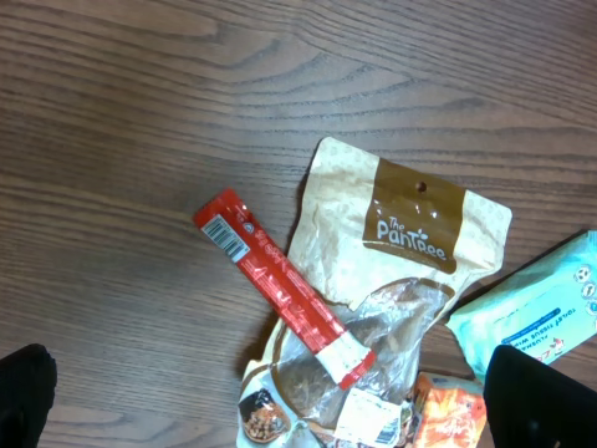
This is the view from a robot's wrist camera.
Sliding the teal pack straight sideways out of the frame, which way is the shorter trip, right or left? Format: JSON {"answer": "right"}
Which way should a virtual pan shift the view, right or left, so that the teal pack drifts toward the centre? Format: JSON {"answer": "right"}
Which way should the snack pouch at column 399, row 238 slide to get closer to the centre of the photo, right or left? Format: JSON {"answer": "left"}
